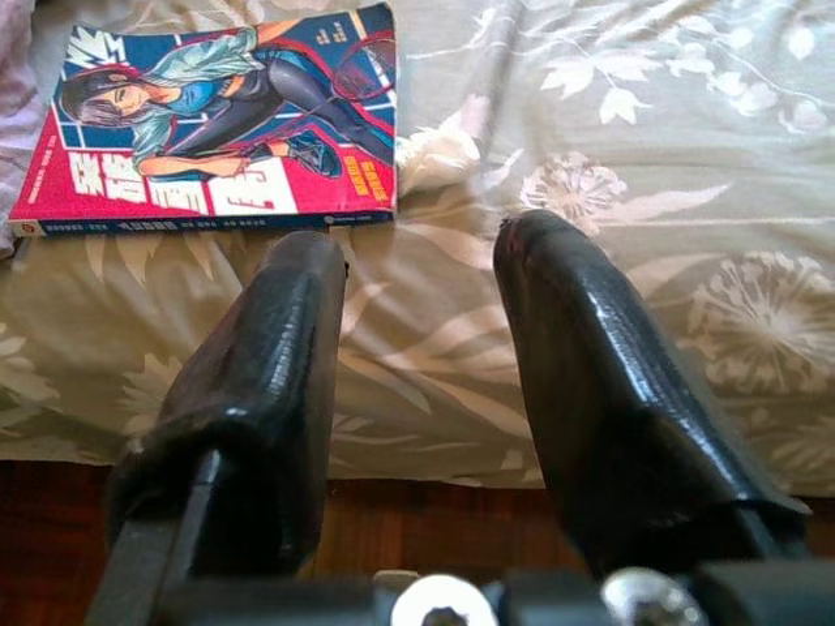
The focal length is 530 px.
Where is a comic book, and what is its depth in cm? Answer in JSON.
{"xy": [253, 127], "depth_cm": 30.3}
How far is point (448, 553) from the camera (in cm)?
61.2
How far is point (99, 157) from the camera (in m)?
0.298
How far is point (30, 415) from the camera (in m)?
0.368
